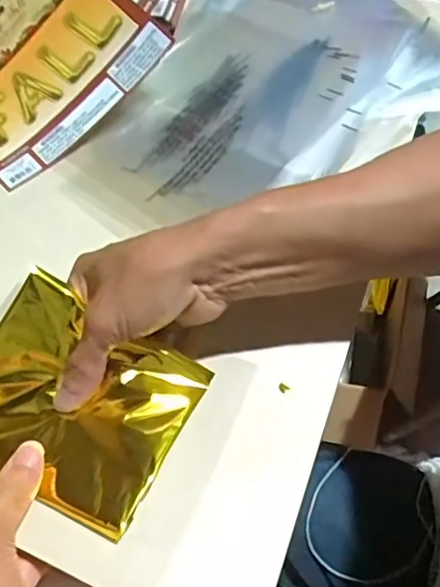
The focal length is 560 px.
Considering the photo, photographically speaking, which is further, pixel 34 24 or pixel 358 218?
pixel 34 24

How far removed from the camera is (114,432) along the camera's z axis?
338 mm

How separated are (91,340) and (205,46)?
343 millimetres

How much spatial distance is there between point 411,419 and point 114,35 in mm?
843

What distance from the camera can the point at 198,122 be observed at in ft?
1.641

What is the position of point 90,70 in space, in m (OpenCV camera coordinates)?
(-0.114, -0.196, 0.511)

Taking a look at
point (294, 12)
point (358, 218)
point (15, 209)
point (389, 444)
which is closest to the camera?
point (358, 218)

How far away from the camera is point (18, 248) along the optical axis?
1.501 ft

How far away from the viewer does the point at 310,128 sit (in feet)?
1.560

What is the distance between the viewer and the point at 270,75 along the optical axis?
52.3cm

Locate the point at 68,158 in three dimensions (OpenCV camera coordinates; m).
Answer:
(-0.130, -0.116, 0.498)

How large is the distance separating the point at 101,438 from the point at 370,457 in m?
0.276

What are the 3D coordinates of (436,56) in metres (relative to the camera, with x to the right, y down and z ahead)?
(0.204, -0.223, 0.531)

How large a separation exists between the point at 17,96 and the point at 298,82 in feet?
0.823

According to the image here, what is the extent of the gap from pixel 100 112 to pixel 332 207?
0.276 meters

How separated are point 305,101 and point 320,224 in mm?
225

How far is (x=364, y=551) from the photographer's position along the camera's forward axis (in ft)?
1.455

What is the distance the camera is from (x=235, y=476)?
0.347 m

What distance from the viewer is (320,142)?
0.470 meters

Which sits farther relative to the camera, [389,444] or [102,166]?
[389,444]

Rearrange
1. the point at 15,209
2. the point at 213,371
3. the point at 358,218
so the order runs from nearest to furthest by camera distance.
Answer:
the point at 358,218, the point at 213,371, the point at 15,209

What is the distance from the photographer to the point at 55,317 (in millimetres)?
349
